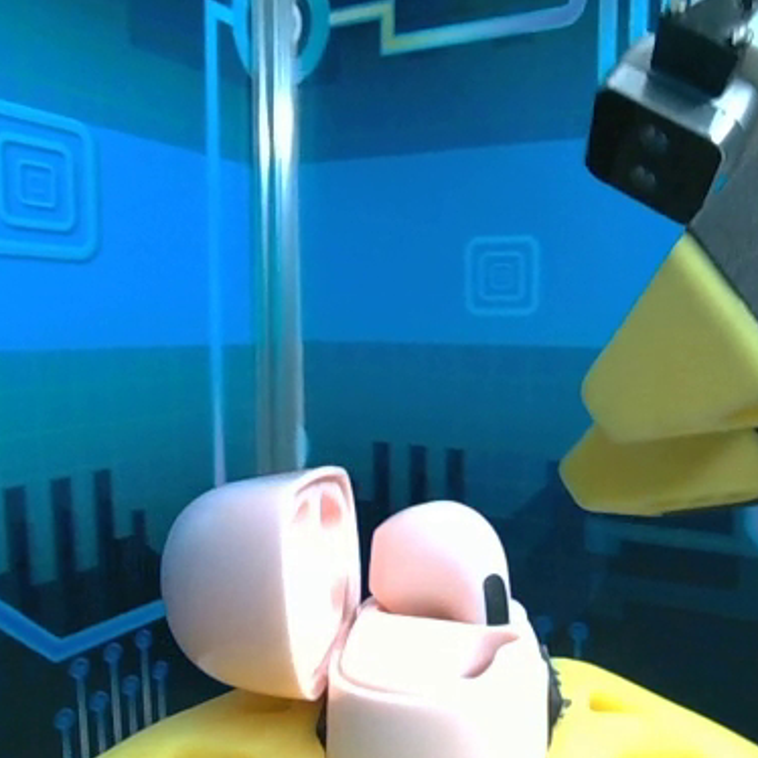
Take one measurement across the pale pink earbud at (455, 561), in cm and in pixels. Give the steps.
Physical size ≈ 1.6 cm
Opposite edges: (371, 554), (506, 566)
Apparent size = √((506 - 371)² + (566 - 554)²) = 136 px
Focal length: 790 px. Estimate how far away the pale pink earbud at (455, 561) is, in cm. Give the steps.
Depth = focal length × physical size / apparent size = 790 × 1.6 / 136 = 9.3 cm
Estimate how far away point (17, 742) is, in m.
0.635
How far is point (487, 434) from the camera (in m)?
0.789
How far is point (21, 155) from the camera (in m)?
0.608
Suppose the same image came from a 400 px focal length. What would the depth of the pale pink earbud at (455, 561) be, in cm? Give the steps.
Depth = focal length × physical size / apparent size = 400 × 1.6 / 136 = 4.7 cm
